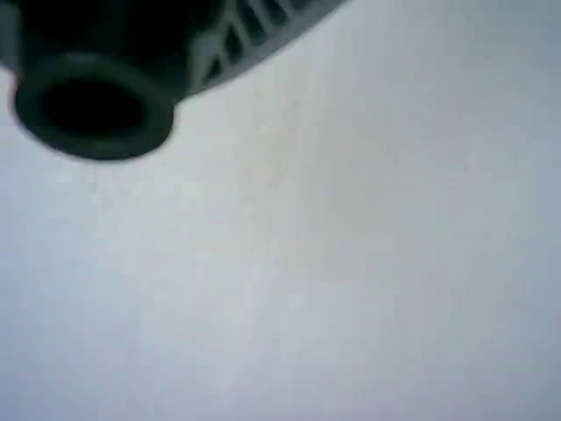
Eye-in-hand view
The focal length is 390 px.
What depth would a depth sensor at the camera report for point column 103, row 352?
It's roughly 0.270m from the lens.
